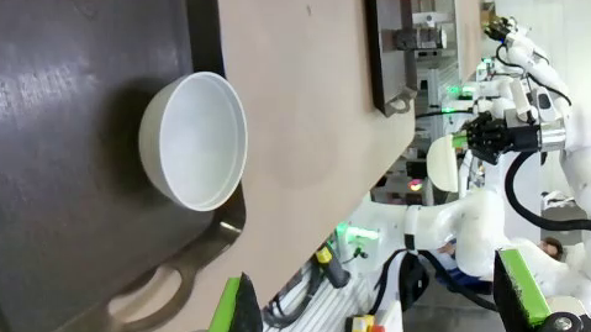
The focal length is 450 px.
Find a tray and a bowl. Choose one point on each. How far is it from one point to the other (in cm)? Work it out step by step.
Tray: at (400, 80), depth: about 99.9 cm
Bowl: at (194, 132), depth: about 38.3 cm
Difference in the image plane: about 26.6 cm
Depth difference = 99.9 - 38.3 = 61.6 cm
Total distance = sqrt(difference in the image plane^2 + depth difference^2) = sqrt(26.6^2 + 61.6^2) = 67.1 cm
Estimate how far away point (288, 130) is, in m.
0.592
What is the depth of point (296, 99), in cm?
61.7
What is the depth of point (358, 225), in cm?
108.6
